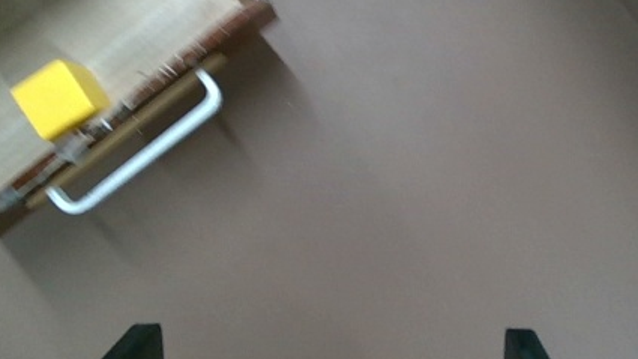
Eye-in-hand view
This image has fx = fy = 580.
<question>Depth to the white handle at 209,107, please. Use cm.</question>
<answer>Around 49 centimetres.</answer>
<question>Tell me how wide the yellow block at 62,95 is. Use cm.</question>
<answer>Around 6 centimetres.</answer>
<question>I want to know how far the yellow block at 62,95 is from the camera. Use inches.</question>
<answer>Around 18 inches.</answer>
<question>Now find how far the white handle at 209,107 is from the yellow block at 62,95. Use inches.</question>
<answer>Around 5 inches.</answer>
